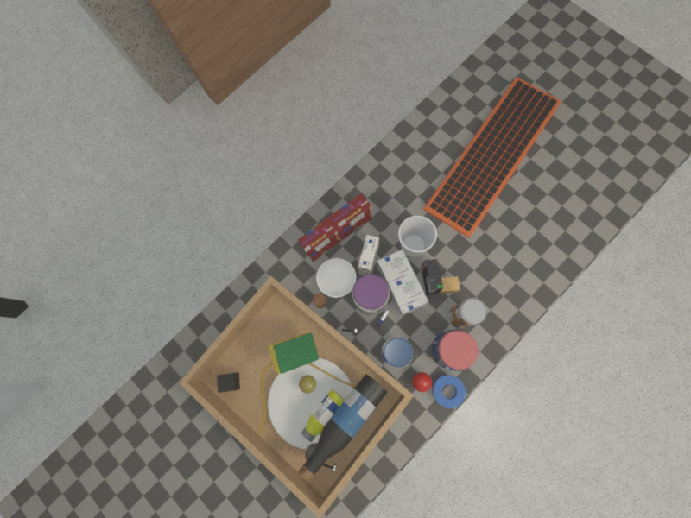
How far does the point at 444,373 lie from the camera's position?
0.92 meters

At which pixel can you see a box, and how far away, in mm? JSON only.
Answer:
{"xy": [336, 227], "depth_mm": 919}

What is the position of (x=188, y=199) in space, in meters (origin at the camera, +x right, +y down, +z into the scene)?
(-0.685, -0.259, 1.797)

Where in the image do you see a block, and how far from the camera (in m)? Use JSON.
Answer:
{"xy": [450, 285], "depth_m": 0.934}

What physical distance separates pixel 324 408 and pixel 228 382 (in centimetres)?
22.3

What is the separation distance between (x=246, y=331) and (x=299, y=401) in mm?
204

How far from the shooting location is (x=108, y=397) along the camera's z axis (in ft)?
5.34

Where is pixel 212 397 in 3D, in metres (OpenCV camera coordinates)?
(-0.294, 0.308, 0.912)

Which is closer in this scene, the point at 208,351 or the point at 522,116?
the point at 208,351

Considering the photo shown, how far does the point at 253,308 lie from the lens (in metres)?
0.93

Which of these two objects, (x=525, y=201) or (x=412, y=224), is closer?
(x=412, y=224)

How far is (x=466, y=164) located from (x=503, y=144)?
0.343 ft

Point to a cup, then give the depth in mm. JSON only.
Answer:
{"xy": [416, 236], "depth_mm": 993}

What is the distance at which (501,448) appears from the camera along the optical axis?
4.903ft

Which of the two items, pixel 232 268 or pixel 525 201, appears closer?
pixel 525 201

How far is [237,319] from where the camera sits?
2.965ft

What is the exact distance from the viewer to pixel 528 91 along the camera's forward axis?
1047 mm

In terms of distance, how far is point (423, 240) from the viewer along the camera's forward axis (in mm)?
985

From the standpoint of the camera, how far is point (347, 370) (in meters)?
0.93

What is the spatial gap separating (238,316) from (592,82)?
1.06 m
